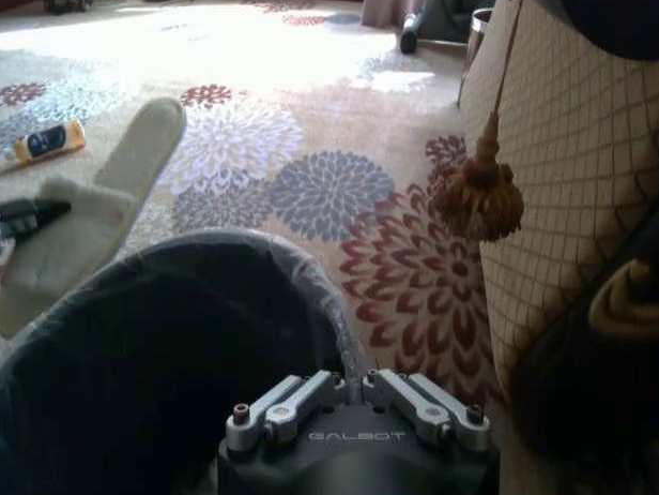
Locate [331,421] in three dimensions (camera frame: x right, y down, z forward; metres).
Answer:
(0.001, 0.049, 0.131)

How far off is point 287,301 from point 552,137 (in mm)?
496

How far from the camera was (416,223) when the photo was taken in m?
0.922

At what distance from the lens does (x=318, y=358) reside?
0.209 metres

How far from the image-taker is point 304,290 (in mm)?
213

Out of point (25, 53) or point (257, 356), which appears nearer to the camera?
point (257, 356)

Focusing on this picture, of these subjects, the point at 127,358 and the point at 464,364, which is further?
the point at 464,364

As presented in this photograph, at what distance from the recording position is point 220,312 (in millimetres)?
249

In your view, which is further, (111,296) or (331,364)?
(111,296)

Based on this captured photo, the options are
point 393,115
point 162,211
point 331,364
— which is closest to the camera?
point 331,364

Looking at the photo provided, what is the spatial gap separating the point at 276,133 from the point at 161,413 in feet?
3.497

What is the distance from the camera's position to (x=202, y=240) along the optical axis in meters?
0.253

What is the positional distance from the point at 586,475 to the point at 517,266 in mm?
262

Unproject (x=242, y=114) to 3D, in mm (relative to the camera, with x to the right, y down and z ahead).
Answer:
(-336, -384, 1348)

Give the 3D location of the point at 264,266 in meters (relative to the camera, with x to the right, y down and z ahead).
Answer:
(-0.043, 0.010, 0.233)

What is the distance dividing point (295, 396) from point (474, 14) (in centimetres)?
141.7

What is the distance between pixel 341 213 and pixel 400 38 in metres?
1.389

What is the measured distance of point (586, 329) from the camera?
418mm

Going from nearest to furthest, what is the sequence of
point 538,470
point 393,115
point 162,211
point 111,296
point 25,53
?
point 111,296 → point 538,470 → point 162,211 → point 393,115 → point 25,53

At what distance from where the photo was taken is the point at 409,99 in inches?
56.79

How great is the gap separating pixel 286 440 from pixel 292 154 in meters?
1.070

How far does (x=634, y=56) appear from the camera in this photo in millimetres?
315

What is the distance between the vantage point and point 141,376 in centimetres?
24.6
